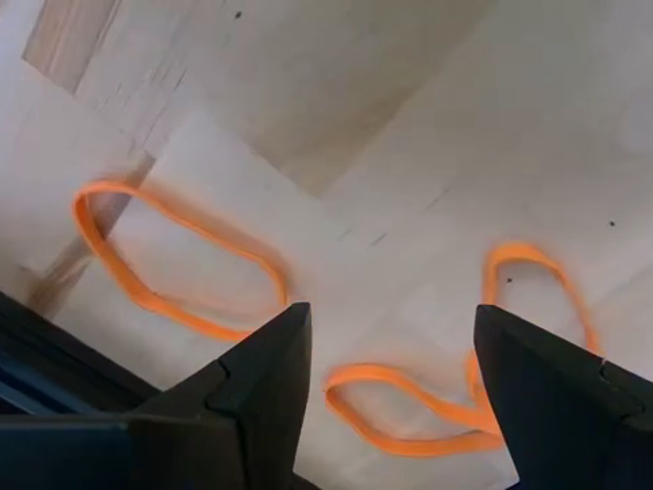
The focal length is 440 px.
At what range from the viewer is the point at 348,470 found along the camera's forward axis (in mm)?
185

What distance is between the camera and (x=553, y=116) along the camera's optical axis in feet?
0.363

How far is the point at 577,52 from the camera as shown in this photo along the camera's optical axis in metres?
0.103

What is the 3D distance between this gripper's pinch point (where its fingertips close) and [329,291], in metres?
0.039

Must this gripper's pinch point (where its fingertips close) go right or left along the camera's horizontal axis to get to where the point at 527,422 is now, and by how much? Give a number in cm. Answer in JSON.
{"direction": "right", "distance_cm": 2.0}

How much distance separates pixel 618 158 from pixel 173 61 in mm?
121

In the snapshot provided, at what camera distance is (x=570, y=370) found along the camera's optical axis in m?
0.067

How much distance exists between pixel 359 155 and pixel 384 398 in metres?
0.092

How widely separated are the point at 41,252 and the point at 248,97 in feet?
0.302

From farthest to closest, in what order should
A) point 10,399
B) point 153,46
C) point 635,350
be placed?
point 10,399
point 635,350
point 153,46

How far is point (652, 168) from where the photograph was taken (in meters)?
0.113

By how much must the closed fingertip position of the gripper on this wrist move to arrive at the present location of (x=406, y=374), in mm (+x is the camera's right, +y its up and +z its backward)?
(13, -27, -48)

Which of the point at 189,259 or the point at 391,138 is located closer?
the point at 391,138

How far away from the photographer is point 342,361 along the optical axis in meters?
0.158

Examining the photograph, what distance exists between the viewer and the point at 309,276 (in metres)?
0.143

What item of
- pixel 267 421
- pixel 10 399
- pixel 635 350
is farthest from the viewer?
pixel 10 399

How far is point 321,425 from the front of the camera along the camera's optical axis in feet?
0.570

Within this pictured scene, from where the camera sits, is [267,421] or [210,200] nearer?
[267,421]

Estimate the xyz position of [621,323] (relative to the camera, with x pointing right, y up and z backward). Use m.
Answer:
(0.095, -0.025, -0.136)

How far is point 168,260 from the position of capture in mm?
147

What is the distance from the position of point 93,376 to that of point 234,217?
0.278ft

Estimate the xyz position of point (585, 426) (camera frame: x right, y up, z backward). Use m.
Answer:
(0.037, -0.026, -0.060)

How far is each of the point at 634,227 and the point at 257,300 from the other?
118 millimetres

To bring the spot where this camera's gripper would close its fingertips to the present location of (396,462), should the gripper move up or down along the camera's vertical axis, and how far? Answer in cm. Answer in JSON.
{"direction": "down", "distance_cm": 7.0}

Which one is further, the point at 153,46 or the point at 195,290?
the point at 195,290

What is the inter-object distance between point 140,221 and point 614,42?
14.0 cm

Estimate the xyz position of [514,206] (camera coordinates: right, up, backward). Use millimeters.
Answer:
(54, 11, -123)
